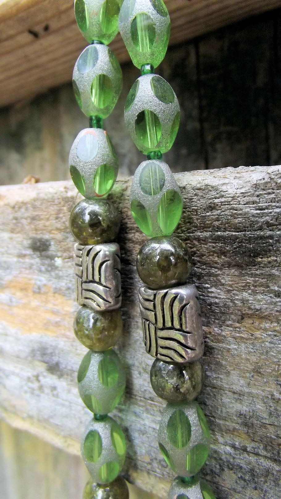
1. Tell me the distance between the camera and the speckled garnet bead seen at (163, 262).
approximately 6.5 centimetres
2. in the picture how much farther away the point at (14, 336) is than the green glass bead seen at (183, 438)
approximately 3.3 centimetres
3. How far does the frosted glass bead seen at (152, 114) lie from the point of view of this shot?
approximately 6.7 centimetres
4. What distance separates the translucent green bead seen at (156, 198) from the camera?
approximately 6.7 centimetres
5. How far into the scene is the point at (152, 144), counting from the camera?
approximately 6.9 centimetres
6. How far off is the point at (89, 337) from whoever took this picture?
approximately 7.5 centimetres
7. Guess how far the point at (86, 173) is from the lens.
approximately 7.3 centimetres
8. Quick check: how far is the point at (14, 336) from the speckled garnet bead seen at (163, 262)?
approximately 5.1 centimetres
